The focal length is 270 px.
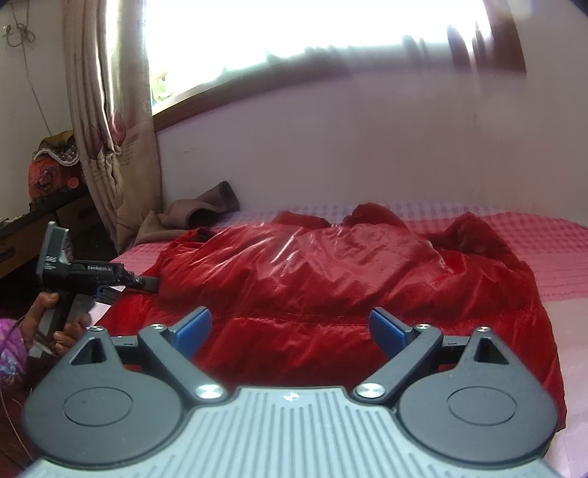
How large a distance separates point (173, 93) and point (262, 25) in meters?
0.432

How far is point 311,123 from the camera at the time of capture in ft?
2.070

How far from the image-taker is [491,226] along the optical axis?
1.492 ft

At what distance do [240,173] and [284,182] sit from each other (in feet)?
0.478

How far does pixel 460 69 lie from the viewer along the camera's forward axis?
1.418ft

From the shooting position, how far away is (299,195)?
733mm

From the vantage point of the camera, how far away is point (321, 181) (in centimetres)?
69.0

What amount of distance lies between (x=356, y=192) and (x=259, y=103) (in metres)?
0.351

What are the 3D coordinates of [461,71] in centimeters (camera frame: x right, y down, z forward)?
(37.0, -39.4, 43.3)

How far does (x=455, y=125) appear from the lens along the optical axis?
493 mm

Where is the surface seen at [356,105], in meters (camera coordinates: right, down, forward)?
(0.143, -0.333, 0.570)

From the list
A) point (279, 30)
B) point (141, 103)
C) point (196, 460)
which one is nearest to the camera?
point (196, 460)

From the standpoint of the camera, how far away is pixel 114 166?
81.7 centimetres

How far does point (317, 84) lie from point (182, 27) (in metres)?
0.645

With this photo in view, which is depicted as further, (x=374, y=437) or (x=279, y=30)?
(x=279, y=30)

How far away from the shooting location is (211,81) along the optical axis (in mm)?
725

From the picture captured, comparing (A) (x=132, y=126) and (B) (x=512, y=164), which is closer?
(B) (x=512, y=164)

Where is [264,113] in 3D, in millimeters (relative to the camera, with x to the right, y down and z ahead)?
(-82, -359, 667)

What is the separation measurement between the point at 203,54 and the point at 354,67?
0.549 meters

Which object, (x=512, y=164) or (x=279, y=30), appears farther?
(x=279, y=30)

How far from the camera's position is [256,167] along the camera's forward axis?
0.749 meters

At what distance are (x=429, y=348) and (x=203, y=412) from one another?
0.214 ft

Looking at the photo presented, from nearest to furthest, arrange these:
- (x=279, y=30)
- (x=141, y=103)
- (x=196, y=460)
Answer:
1. (x=196, y=460)
2. (x=279, y=30)
3. (x=141, y=103)
